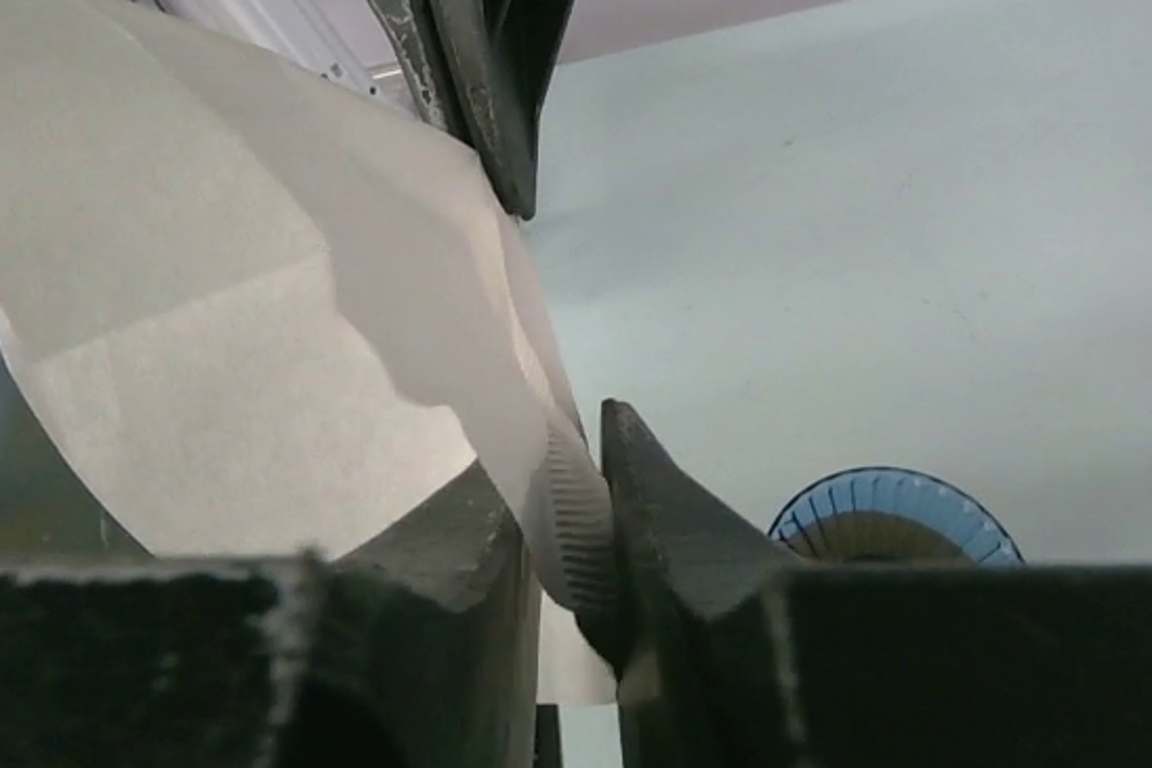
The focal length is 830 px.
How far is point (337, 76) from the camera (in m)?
0.519
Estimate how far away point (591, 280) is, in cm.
65.6
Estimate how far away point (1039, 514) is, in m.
0.488
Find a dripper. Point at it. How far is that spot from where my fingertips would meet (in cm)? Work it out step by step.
Where the fingertips would meet: pixel (574, 415), depth: about 14.9 cm
Dripper: pixel (888, 503), depth: about 33.0 cm
Ahead = object depth - fingertip depth = 33.0 - 14.9 = 18.1 cm
Right of the fingertips: about 12.5 cm
Down from the fingertips: about 5.6 cm
Straight-line distance = sqrt(ahead^2 + right^2 + down^2) = sqrt(18.1^2 + 12.5^2 + 5.6^2) = 22.7 cm
